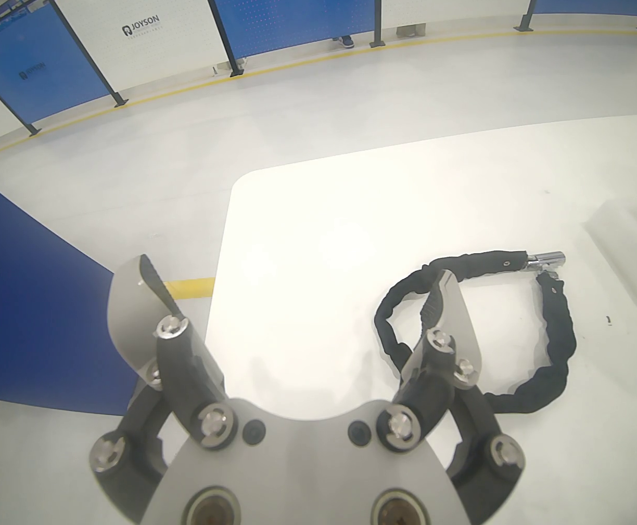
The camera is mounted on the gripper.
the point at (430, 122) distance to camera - 1.6 m
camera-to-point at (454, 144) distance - 0.5 m
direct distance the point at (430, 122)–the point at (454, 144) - 1.4 m
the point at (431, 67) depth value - 2.0 m
